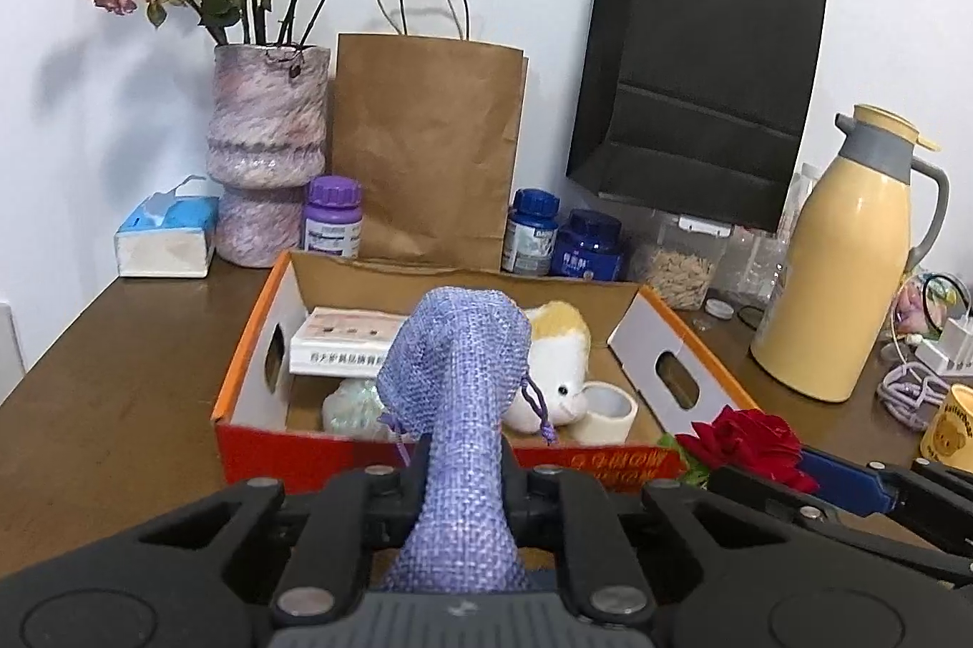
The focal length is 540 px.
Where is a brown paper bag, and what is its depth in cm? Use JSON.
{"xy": [426, 112], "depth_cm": 53.6}
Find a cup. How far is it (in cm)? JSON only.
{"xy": [609, 419], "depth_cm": 36.2}
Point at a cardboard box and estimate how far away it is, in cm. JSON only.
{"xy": [267, 413], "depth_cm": 30.3}
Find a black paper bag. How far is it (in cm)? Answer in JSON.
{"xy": [716, 35], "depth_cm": 48.3}
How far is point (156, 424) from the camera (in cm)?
31.5
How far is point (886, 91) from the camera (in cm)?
61.6
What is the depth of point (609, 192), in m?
0.549
